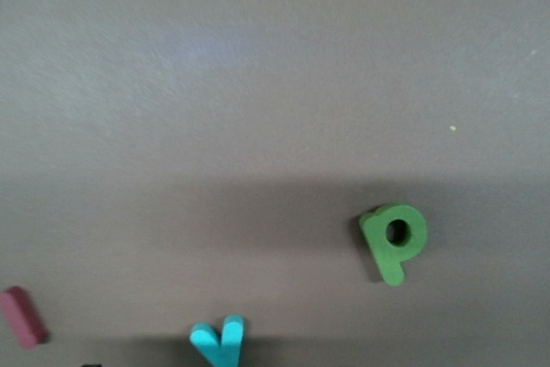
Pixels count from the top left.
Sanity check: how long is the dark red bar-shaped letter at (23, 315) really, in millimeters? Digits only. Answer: 28
